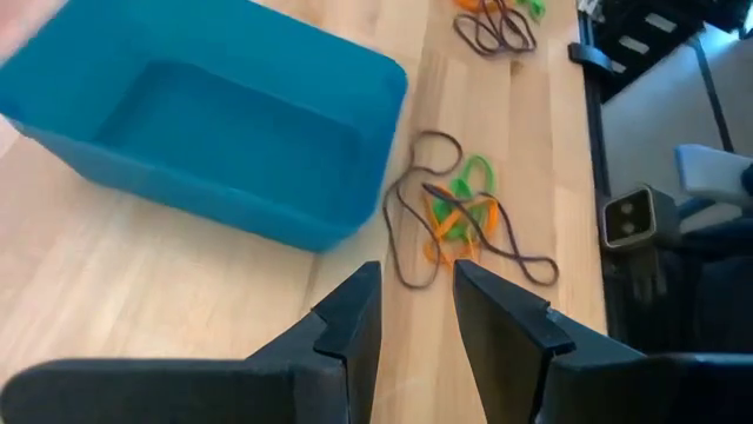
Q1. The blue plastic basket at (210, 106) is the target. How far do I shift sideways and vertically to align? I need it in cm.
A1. left by 13.0 cm, up by 3.7 cm

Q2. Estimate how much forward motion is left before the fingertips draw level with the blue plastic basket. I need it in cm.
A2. 18.0 cm

